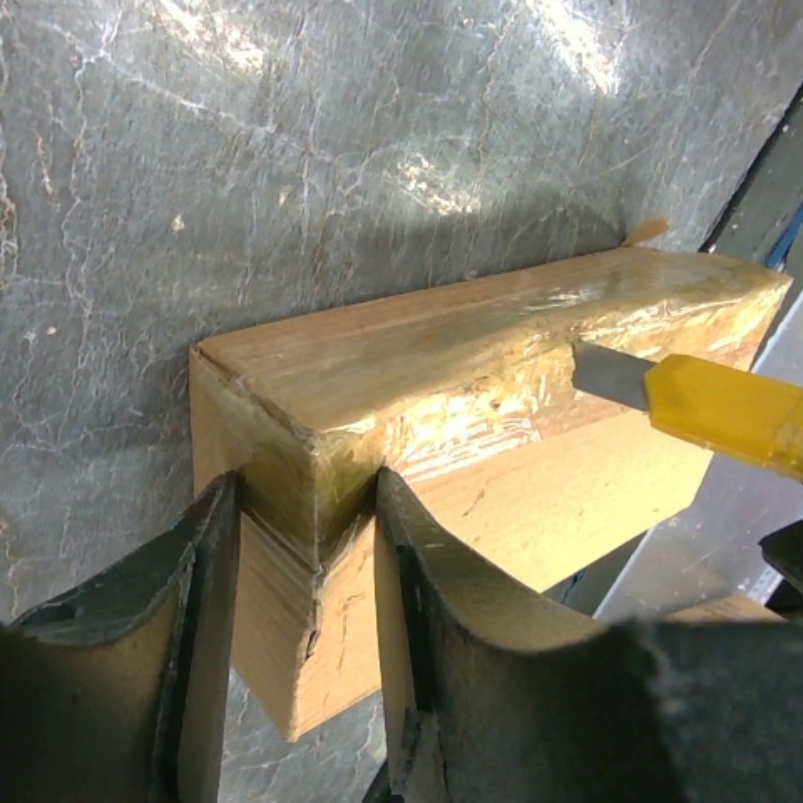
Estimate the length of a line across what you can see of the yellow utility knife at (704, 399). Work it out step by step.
Actual size ≈ 1.8 cm
Endpoints: (693, 442), (715, 363)
Apparent size = √((715 − 693)² + (442 − 363)²) = 82 px
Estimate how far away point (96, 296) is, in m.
0.13
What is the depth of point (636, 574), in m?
0.40
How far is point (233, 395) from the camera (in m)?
0.14
